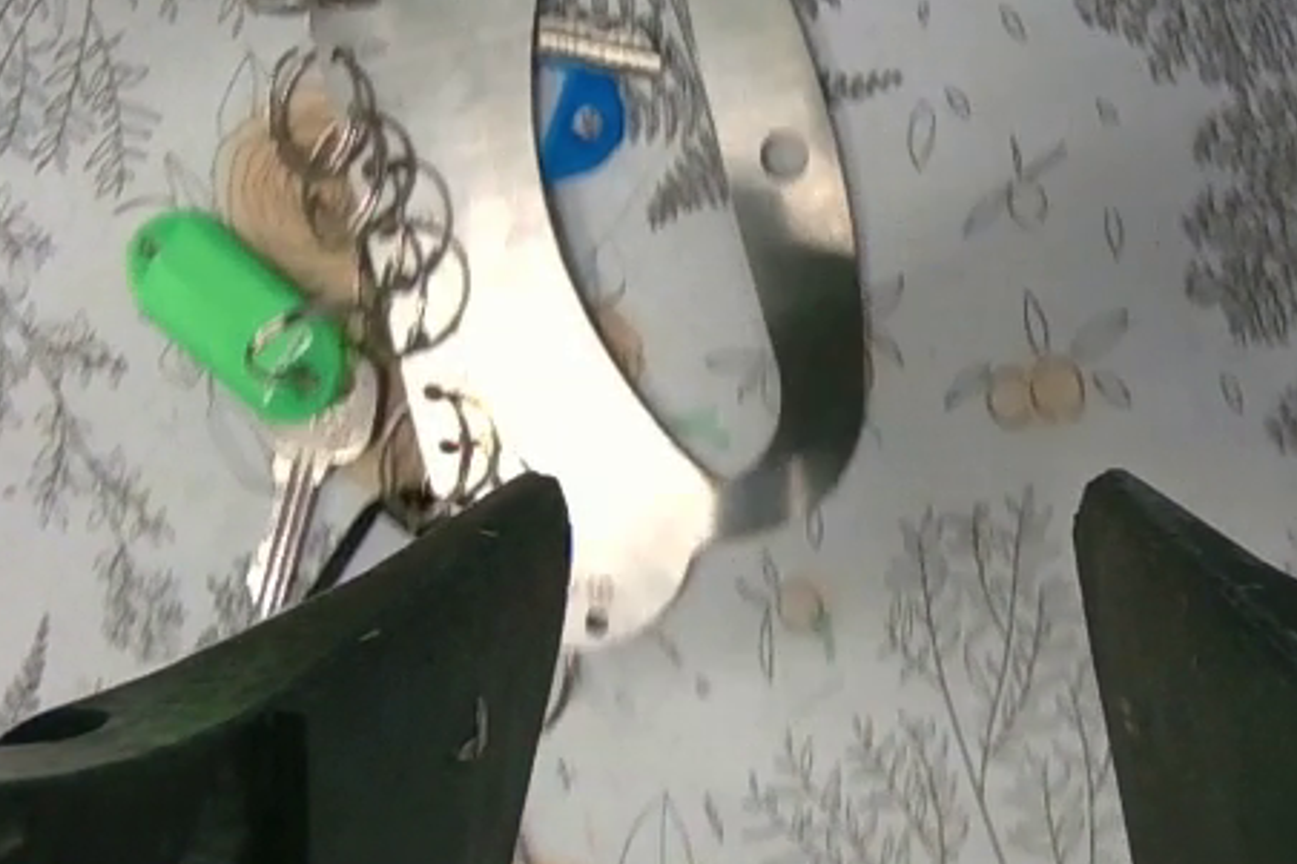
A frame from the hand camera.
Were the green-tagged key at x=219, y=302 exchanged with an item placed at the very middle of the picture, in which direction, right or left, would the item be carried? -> Left
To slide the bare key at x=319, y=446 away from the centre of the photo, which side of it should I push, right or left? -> Right
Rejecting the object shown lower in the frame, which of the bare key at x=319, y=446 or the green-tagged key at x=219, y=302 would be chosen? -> The green-tagged key
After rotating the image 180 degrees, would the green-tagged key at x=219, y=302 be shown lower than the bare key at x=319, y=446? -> Yes
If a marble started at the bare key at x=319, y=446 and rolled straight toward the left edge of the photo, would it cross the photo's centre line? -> No
